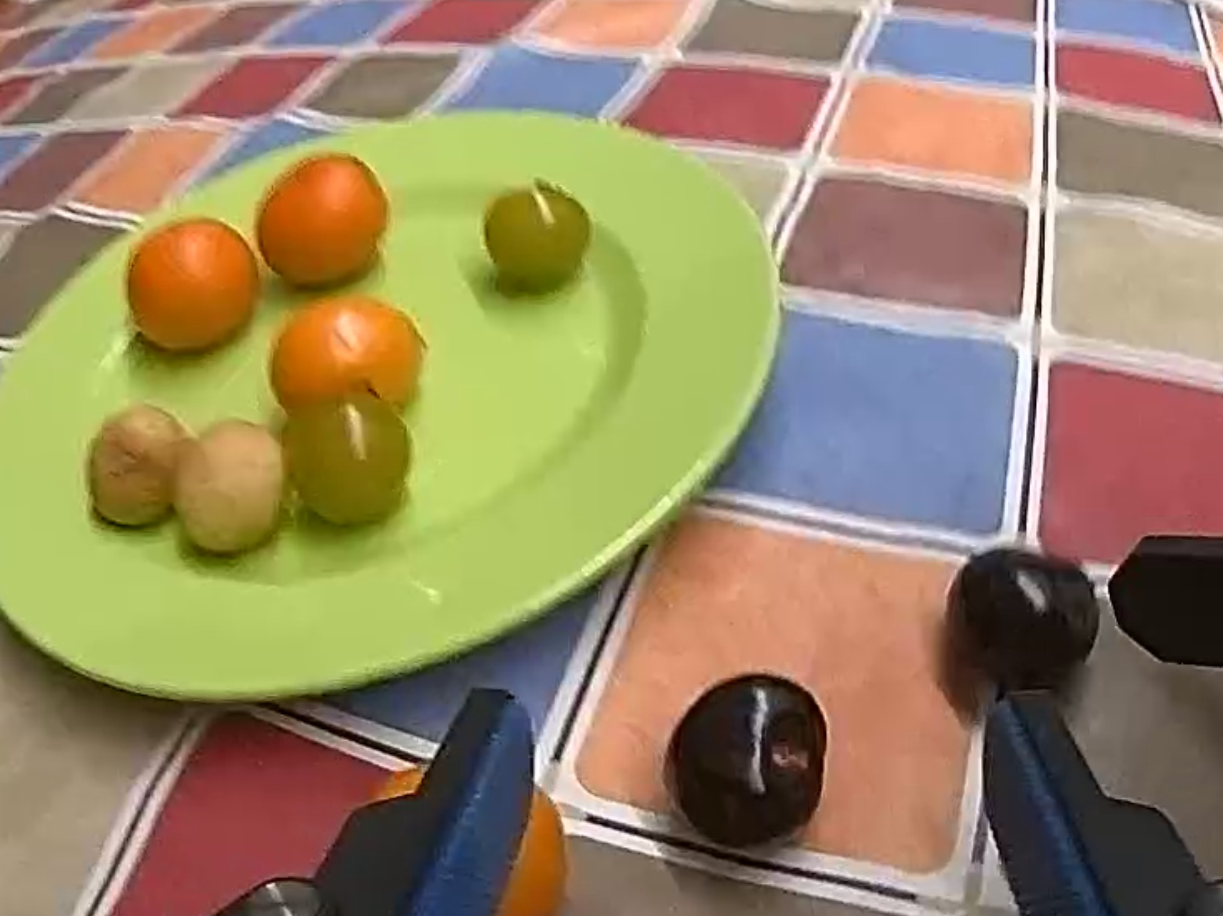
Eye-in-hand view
Q: Going by the photo, to move the orange fruit at (189, 277) to where the lime green plate at (579, 412) is, would you go right or left?
A: right
Q: The orange fruit at (189, 277) stays put; if you carried the dark plum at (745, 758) there, would you move it right or left across the image?
A: left
Q: On screen, must the lime green plate at (579, 412) move down or up to reach the dark plum?
A: down
